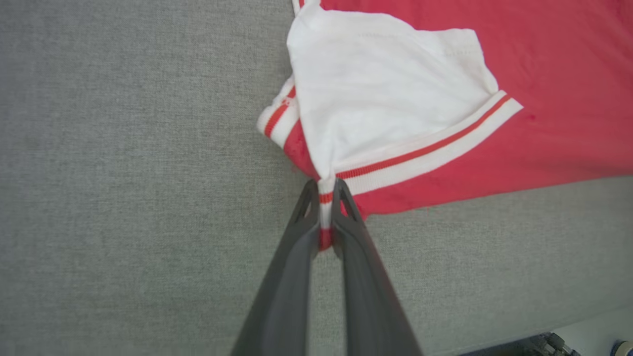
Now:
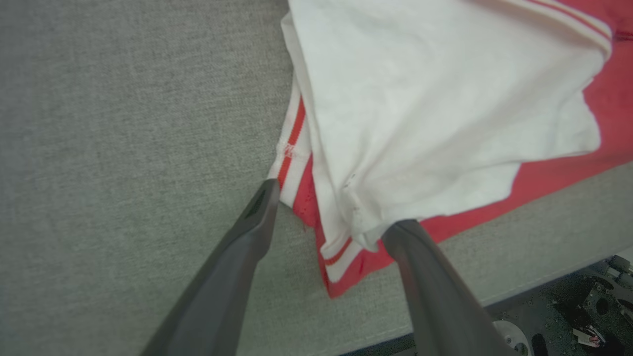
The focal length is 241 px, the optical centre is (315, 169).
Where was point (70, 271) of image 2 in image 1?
[108, 280]
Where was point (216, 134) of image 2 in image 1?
[251, 193]
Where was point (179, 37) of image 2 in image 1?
[238, 115]
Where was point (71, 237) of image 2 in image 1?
[117, 253]
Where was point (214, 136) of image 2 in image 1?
[249, 195]
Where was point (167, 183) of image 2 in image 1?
[205, 224]
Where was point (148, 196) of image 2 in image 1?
[188, 231]
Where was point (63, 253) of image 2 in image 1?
[106, 265]
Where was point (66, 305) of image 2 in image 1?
[96, 308]
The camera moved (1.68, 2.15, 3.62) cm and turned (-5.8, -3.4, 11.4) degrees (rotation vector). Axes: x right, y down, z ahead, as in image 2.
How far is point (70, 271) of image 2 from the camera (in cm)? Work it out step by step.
Match in image 1: (108, 280)
Lens distortion: too large to triangulate
Estimated depth: about 9.9 cm
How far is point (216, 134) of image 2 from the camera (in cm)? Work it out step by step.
Match in image 1: (251, 193)
Lens distortion: small
Corrected for the turn = (251, 193) rotated by (5.8, 3.4, -11.4) degrees = (270, 179)
Shift in x = 270 - 216 = 54 px
Pixels from centre = 270 - 315 = -45 px
Depth = (focal length * move right - pixels from centre * move ahead) / shift = (241 * 1.68 - (-45) * 3.62) / 54 = (404.88 - (-162.9)) / 54 = 567.78 / 54 = 10.5 cm
